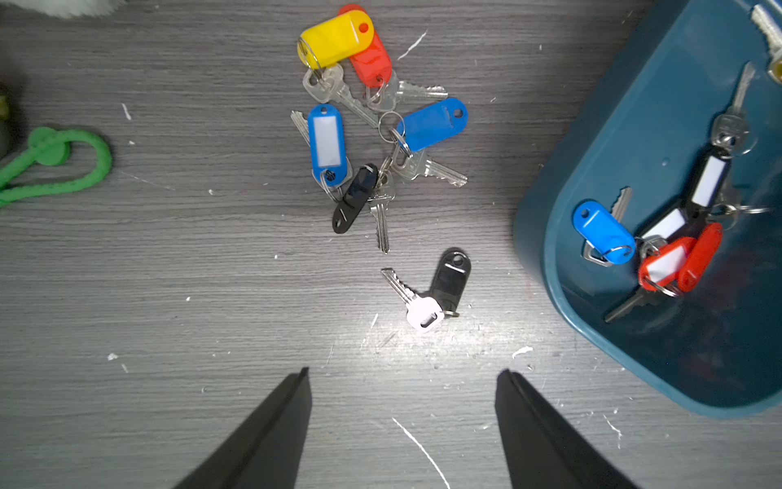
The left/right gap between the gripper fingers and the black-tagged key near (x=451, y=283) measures 3.8 centimetres right.
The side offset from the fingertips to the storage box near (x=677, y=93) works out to 18.7 centimetres right.
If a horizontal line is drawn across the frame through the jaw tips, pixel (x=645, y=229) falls above it.
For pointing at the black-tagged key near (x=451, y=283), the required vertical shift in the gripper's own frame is down.
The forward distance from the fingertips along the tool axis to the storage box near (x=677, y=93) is 13.9 centimetres.
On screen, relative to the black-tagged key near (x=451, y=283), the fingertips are lower.
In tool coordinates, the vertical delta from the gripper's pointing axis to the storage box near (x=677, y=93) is 8.6 centimetres up.
